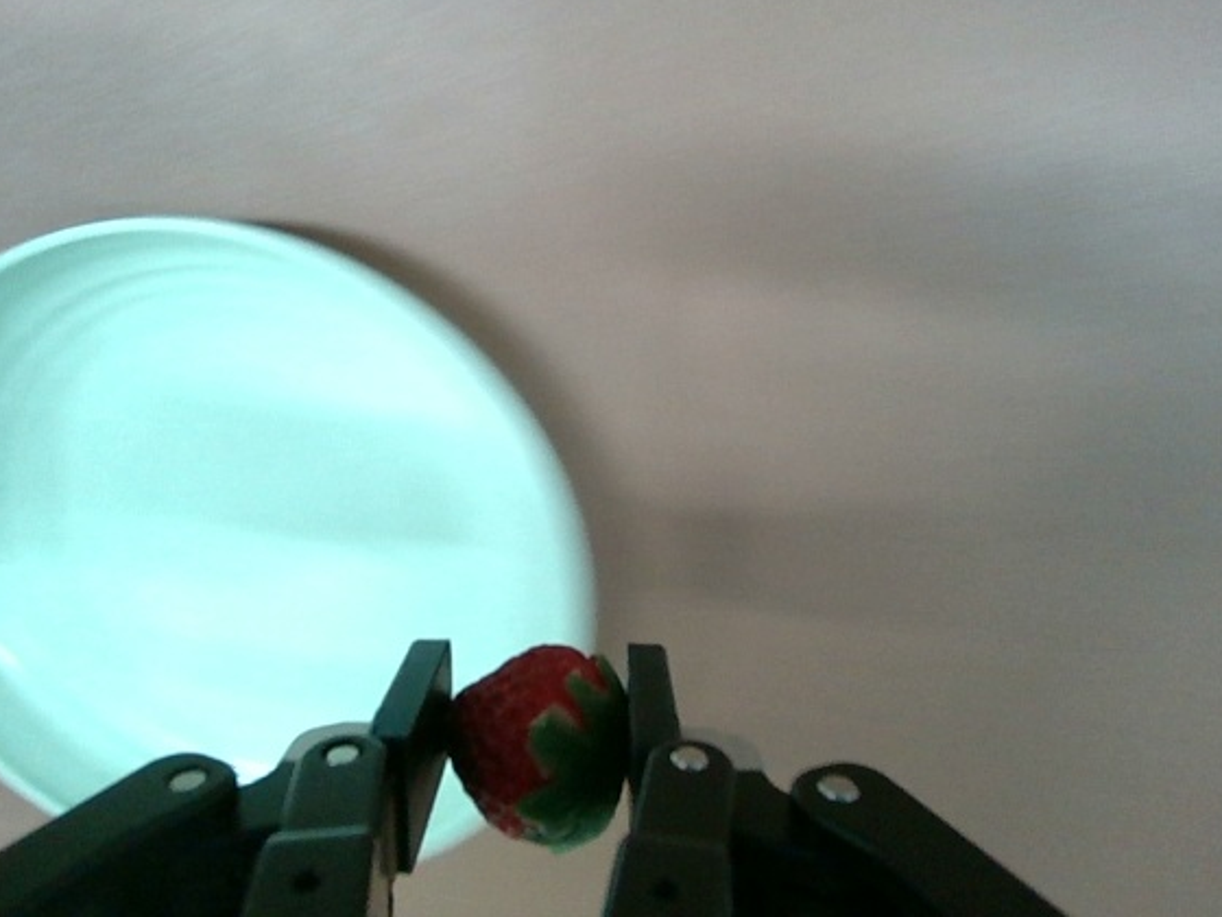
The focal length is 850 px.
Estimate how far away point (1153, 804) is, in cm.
25.5
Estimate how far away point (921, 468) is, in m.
0.229
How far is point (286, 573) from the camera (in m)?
0.250
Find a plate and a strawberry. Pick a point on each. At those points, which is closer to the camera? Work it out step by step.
Plate: at (149, 503), depth ≈ 24.7 cm
Strawberry: at (533, 745), depth ≈ 13.2 cm
Compare the depths: 13.2 < 24.7
Closer to the camera: strawberry
